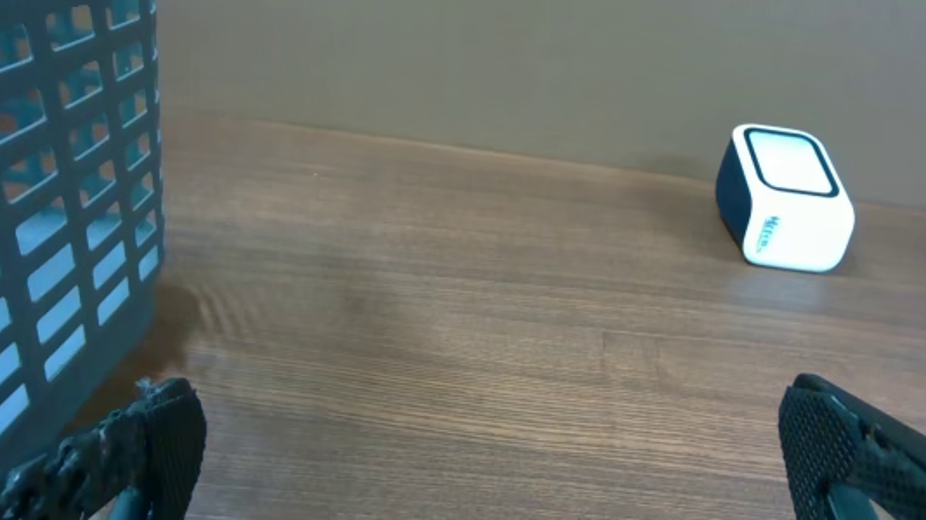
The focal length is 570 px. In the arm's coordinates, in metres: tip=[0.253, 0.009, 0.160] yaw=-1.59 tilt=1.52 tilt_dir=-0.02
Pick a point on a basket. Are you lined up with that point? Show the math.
Basket: at (49, 54)
Going straight down, the gripper lands: below the picture
Offset right in the picture ≈ -0.167 m
Offset up in the picture ≈ 0.140 m
Picture right, in the arm's axes = (cos(yaw), sin(yaw)) = (cos(-1.59), sin(-1.59)) = (-0.019, -1.000)
Picture up, in the arm's axes = (-sin(yaw), cos(yaw)) = (1.000, -0.019)
Move = offset right · picture right + offset up · picture up = -0.167 · (-0.019, -1.000) + 0.140 · (1.000, -0.019) = (0.143, 0.164) m
Target = tip + move = (0.253, 0.009) + (0.143, 0.164) = (0.396, 0.173) m
Length of the move = √(0.143² + 0.164²) = 0.218 m
Lined up (within 0.02 m)? 0.218 ≥ 0.02, so no
